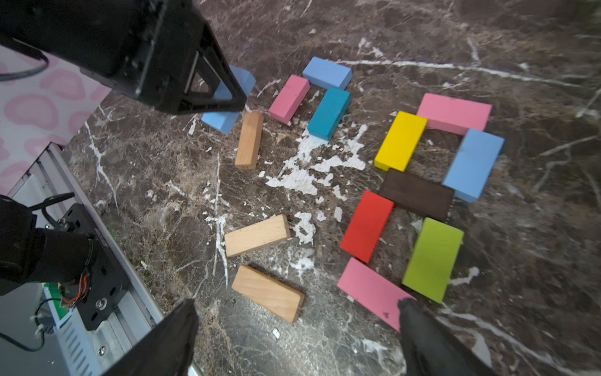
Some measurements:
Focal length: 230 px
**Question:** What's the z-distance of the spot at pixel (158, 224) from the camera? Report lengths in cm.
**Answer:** 31.8 cm from the camera.

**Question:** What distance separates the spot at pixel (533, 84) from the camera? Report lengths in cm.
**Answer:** 22.9 cm from the camera.

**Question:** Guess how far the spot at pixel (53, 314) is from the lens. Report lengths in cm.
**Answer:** That's 31.8 cm.

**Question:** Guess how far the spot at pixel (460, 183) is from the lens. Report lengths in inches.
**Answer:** Depth: 8.1 in.

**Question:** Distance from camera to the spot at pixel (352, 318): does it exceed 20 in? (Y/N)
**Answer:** N.

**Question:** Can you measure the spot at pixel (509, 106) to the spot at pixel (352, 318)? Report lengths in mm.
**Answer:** It's about 251 mm.

